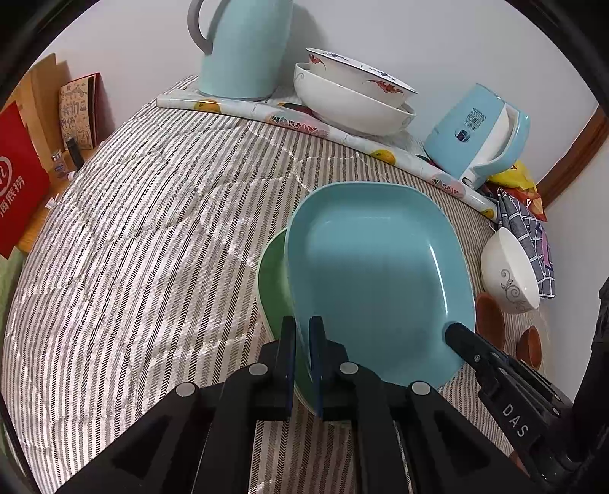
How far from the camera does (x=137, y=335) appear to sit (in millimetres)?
123

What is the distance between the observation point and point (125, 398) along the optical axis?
101 millimetres

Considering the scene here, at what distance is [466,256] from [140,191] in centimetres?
38.6

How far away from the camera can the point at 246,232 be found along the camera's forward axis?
18.2cm

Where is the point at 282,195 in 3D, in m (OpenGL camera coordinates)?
(-0.017, 0.064, -0.211)

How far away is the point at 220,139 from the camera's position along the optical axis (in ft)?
0.744

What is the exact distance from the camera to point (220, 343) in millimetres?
139

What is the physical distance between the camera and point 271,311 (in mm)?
124

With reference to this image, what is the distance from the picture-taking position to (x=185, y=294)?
0.147m

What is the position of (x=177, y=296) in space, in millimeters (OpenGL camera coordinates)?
(-85, -22, -144)

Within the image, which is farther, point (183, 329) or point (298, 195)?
point (298, 195)

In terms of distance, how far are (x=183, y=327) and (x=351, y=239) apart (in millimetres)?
125

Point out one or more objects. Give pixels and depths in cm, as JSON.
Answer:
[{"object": "green plate", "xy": [272, 281], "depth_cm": 13.1}, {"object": "striped quilted cloth", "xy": [152, 247], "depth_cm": 15.3}]

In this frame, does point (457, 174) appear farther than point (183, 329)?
Yes

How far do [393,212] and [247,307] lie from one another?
0.406 feet

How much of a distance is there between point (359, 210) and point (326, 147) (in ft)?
0.533

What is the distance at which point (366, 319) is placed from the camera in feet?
0.470

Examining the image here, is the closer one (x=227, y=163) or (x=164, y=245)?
(x=164, y=245)
